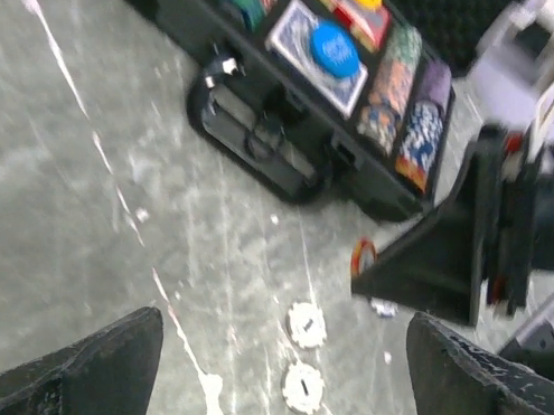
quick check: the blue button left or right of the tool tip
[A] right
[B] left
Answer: [A]
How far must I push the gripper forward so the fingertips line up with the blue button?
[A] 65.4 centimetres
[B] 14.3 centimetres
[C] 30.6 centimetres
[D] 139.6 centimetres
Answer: [C]
